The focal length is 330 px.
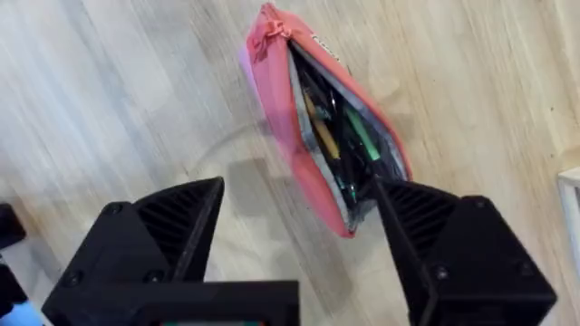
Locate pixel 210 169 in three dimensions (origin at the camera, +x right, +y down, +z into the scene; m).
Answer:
(-0.094, 0.013, 0.373)

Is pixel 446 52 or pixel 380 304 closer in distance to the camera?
pixel 446 52

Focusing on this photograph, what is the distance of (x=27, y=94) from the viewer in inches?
14.01

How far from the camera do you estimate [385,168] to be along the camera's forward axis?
1.096ft

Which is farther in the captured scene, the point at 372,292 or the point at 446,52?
the point at 372,292

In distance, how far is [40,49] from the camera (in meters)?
0.35

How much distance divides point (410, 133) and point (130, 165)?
0.31m

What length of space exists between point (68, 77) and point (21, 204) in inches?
6.14

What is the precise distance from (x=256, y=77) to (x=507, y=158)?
295 mm

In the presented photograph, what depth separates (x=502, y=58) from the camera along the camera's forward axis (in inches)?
14.17

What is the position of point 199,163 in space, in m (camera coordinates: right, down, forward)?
(-0.106, 0.005, 0.372)

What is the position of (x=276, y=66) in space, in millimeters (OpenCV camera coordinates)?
(-14, -77, 276)

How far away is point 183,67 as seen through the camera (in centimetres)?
35.5

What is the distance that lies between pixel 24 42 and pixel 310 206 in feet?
1.16

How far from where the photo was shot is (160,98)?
0.36 meters

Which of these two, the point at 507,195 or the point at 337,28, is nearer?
the point at 337,28

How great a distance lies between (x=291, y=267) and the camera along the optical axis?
394 mm

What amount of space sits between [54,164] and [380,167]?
13.99 inches

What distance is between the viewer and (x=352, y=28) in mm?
352

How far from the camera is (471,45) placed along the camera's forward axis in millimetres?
357

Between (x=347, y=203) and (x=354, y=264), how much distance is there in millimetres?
96
